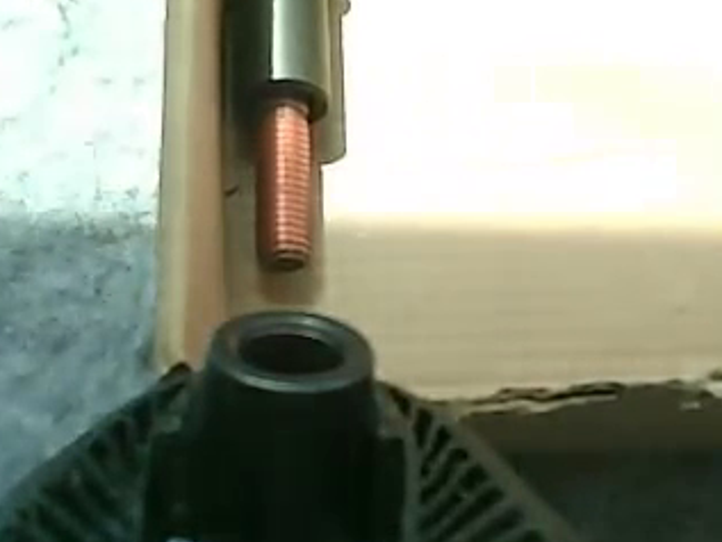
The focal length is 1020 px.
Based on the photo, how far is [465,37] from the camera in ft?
0.668

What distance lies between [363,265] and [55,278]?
54 millimetres

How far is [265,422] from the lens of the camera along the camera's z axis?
0.351 ft

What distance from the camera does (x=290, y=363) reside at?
4.71 inches

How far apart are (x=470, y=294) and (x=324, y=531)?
0.249ft

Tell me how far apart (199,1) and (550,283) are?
0.079 metres

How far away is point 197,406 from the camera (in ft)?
0.368

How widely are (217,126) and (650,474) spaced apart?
0.092 m

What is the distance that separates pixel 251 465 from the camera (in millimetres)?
110

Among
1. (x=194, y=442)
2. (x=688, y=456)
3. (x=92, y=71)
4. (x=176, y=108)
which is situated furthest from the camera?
(x=92, y=71)

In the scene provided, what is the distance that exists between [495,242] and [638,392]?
63mm

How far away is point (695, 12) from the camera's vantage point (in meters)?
0.209

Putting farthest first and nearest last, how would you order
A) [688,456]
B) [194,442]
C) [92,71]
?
[92,71] → [688,456] → [194,442]

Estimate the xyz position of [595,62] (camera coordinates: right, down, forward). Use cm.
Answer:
(4.7, -4.1, 20.3)

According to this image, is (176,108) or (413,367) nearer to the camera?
(176,108)

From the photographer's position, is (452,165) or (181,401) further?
(452,165)

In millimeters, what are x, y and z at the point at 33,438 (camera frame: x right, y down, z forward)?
(-54, 27, 169)

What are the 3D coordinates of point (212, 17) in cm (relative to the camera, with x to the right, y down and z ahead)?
(-2.5, -4.2, 16.8)

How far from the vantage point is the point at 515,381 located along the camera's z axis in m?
0.178

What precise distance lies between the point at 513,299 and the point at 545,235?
14mm

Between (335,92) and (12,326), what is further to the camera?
(335,92)

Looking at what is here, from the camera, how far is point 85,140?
0.626ft

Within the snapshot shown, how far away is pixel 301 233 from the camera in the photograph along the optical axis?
17.5cm
